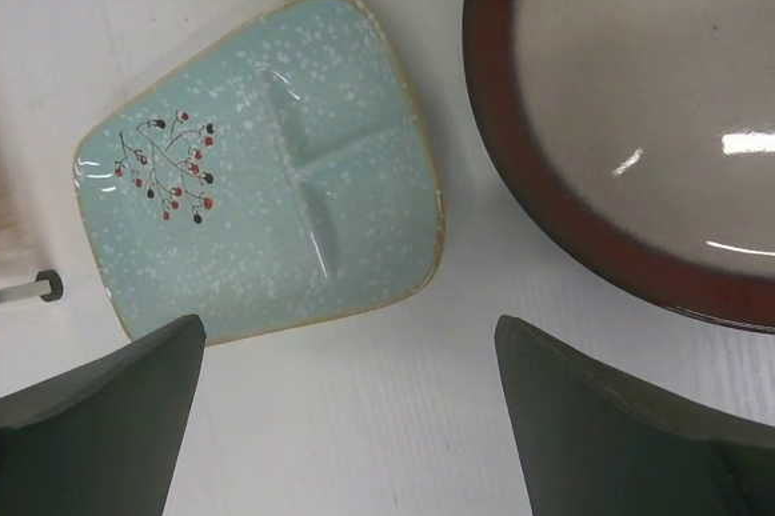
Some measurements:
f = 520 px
Gust hitting the plate at x=619, y=64 on its outward-facing side: would it move left or right in the photo? -> left
Would taping a card over the right half of the image leave the plate at x=619, y=64 mostly uncovered? -> no
